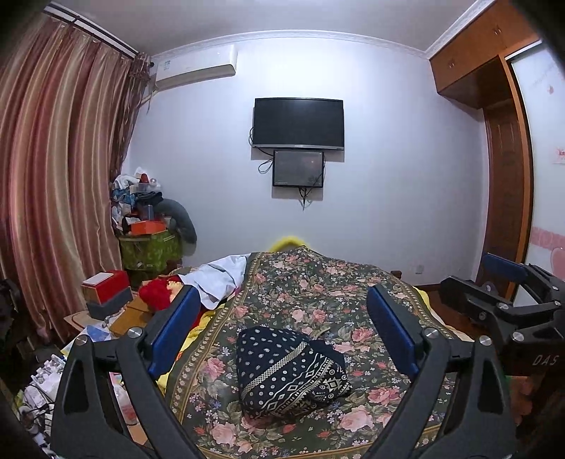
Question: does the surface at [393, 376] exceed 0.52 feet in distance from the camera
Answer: Yes.

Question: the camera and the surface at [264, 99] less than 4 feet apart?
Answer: No.

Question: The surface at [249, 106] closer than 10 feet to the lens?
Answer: Yes.

